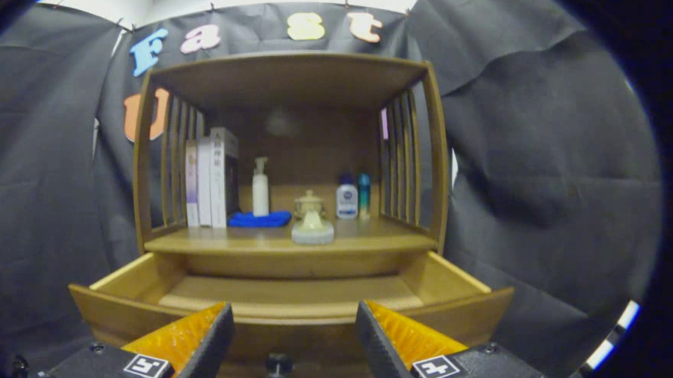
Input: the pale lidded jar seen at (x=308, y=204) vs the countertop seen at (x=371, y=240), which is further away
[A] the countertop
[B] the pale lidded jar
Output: B
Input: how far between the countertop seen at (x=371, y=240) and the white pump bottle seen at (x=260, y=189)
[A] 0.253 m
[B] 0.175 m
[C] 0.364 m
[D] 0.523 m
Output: C
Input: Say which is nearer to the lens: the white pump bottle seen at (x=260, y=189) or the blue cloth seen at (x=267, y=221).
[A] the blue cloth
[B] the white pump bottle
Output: A
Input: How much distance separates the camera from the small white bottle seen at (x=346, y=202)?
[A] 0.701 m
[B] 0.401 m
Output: A
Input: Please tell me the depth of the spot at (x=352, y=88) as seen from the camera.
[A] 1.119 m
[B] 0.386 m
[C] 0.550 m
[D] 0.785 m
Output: C
